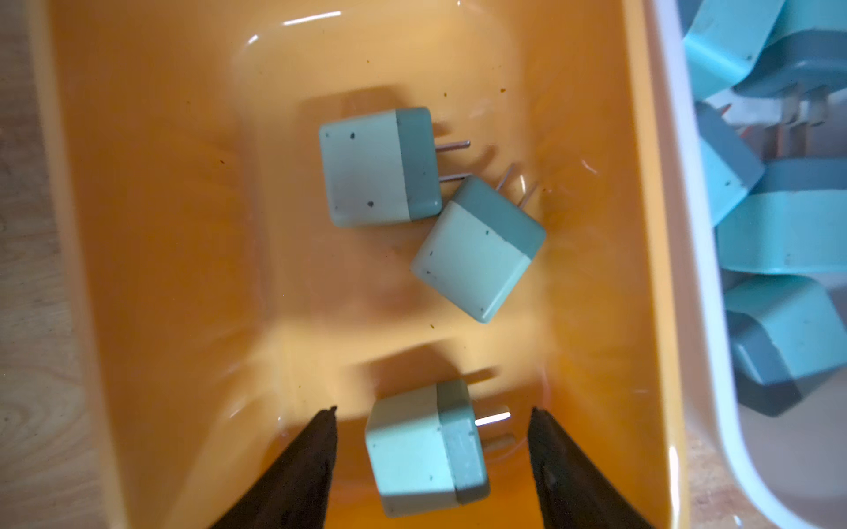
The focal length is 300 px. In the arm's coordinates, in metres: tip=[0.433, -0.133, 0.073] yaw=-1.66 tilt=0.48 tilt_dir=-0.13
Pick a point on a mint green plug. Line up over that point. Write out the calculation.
Mint green plug: pixel (421, 451)
Where the gripper would land: (426, 366)
Error right in the picture ≈ -0.003 m
Error up in the picture ≈ -0.023 m
Picture right, in the arm's axes = (cos(yaw), sin(yaw)) = (cos(-1.66), sin(-1.66)) = (-0.089, -0.996)
Picture up, in the arm's axes = (-sin(yaw), cos(yaw)) = (0.996, -0.089)
Move = error right · picture right + error up · picture up = -0.003 · (-0.089, -0.996) + (-0.023) · (0.996, -0.089) = (-0.023, 0.005) m
Goal = tip + move = (0.433, -0.133) + (-0.023, 0.005) = (0.410, -0.128) m
Length of the move = √((-0.023)² + 0.005²) = 0.024 m
Already lined up (within 0.02 m)? 0.024 ≥ 0.02, so no
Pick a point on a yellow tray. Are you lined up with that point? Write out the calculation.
Yellow tray: pixel (183, 228)
Where the gripper would land: (426, 366)
Error right in the picture ≈ -0.090 m
Error up in the picture ≈ 0.060 m
Picture right, in the arm's axes = (cos(yaw), sin(yaw)) = (cos(-1.66), sin(-1.66)) = (-0.089, -0.996)
Picture up, in the arm's axes = (-sin(yaw), cos(yaw)) = (0.996, -0.089)
Move = error right · picture right + error up · picture up = -0.090 · (-0.089, -0.996) + 0.060 · (0.996, -0.089) = (0.068, 0.084) m
Goal = tip + move = (0.433, -0.133) + (0.068, 0.084) = (0.501, -0.049) m
Length of the move = √(0.068² + 0.084²) = 0.108 m
Lined up (within 0.02 m)? 0.108 ≥ 0.02, so no
